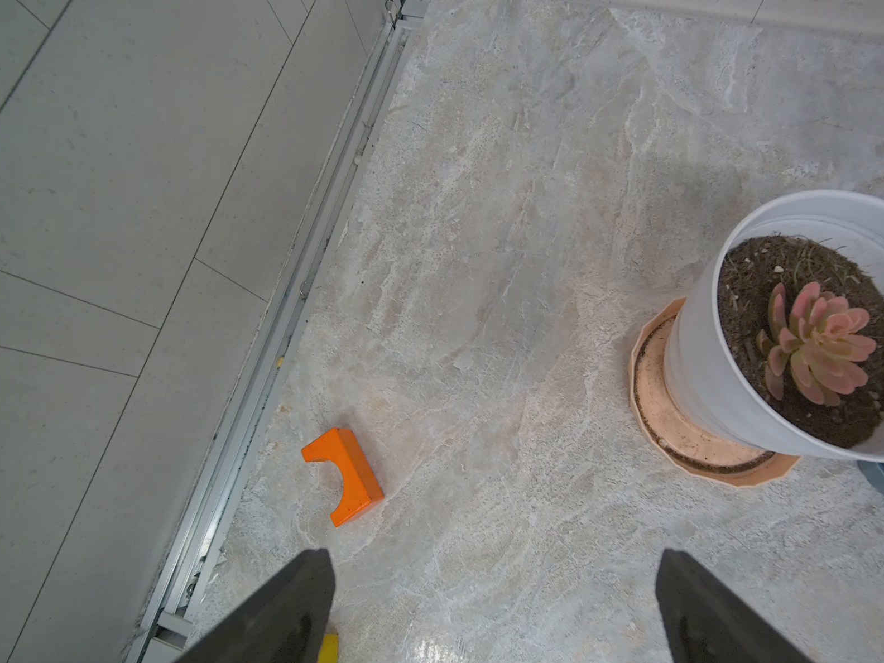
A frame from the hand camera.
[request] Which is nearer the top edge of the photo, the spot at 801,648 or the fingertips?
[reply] The fingertips are closer to the top edge than the spot at 801,648.
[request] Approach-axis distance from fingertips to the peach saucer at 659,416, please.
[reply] 175 millimeters.
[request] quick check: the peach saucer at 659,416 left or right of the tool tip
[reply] I'd say right.
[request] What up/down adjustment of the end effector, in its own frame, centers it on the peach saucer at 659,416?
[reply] Go 85 millimeters down.
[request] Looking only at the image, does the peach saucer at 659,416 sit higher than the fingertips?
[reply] Yes.
